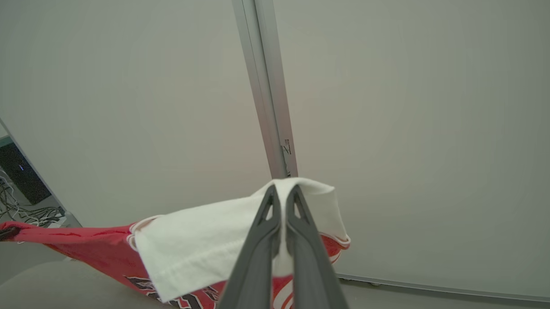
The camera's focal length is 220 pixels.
> What's the distance from my viewpoint to point (208,186)?
0.610 m
> Judge whether point (395,201) lies more than 0.18 m away from the camera.
Yes
> is point (167,209) nearer to camera compared to point (205,243)
No
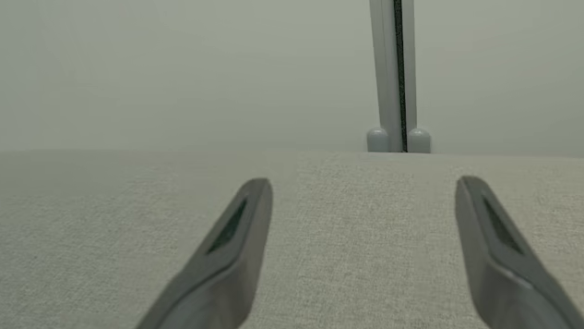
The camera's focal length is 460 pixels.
> What's the distance from my viewpoint to point (99,292)?
0.309 m
> Judge whether point (277,120) lies more than 1 m away from the camera.
No
> is point (247,145) nearer to camera compared to point (90,313)
No
